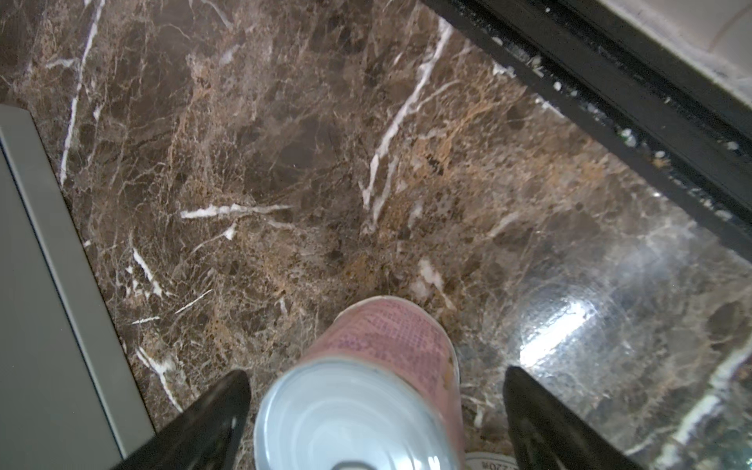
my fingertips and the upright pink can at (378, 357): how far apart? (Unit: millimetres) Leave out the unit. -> 15
